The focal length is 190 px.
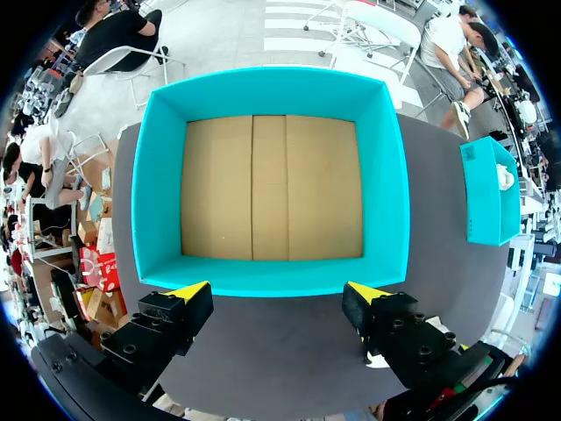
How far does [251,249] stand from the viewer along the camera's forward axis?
13.09 inches

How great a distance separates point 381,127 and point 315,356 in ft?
1.607

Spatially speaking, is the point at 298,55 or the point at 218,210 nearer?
the point at 218,210

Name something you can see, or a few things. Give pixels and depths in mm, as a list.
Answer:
- shoebox [272,82]: 228 mm

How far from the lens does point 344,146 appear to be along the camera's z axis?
333 mm

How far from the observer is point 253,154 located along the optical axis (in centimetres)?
33.2

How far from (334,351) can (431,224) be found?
15.23 inches

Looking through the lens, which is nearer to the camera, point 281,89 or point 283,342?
point 281,89

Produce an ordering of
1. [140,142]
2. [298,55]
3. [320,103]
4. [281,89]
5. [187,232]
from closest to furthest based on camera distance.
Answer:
[140,142] < [281,89] < [320,103] < [187,232] < [298,55]

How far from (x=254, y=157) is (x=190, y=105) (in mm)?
162

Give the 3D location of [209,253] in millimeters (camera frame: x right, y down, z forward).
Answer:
(-132, 73, 332)

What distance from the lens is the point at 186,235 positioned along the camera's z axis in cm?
33.3

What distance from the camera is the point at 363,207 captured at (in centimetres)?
33.2

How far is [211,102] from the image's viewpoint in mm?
271

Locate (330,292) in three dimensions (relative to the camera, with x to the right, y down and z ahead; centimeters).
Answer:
(6.0, 9.1, 19.9)

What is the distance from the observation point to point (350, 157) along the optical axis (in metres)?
0.334

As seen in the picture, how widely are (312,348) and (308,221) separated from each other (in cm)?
29.6

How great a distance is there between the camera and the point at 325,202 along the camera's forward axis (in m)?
0.334
